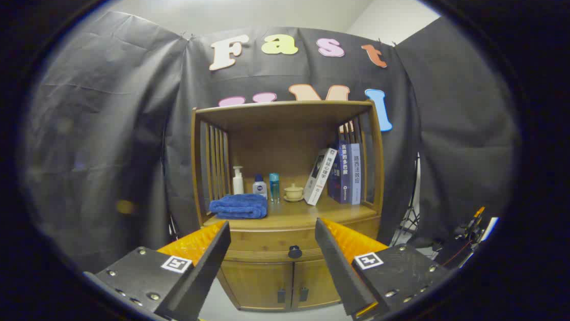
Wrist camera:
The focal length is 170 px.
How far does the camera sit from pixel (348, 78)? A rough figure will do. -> Roughly 35 inches from the viewpoint.
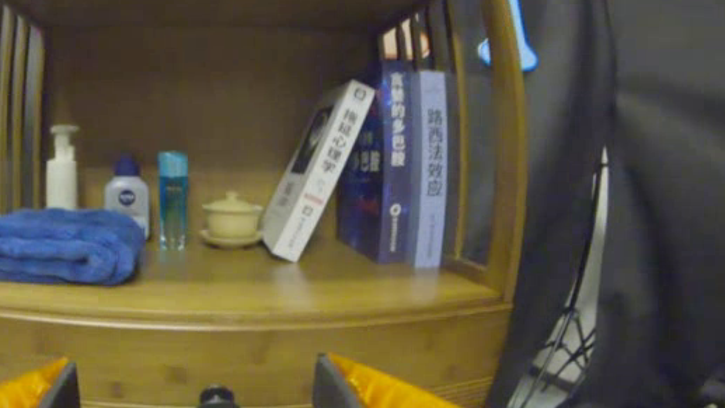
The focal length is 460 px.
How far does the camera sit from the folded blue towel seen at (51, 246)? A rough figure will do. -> Roughly 13 inches from the viewpoint.
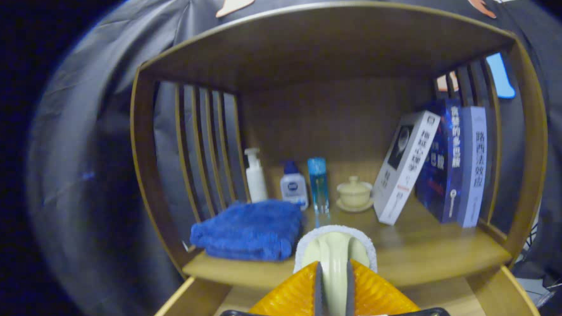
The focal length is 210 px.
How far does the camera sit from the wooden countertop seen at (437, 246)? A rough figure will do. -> Roughly 9 inches from the viewpoint.
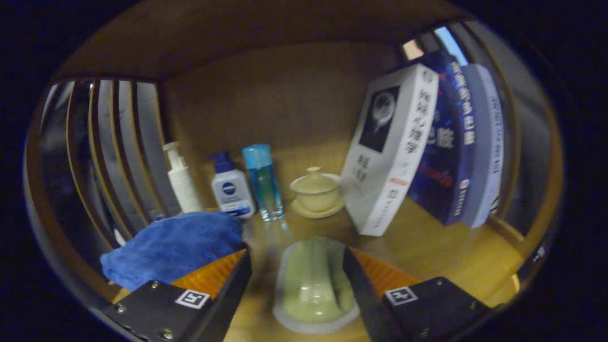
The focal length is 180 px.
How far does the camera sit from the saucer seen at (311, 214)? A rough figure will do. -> Roughly 10 inches from the viewpoint.
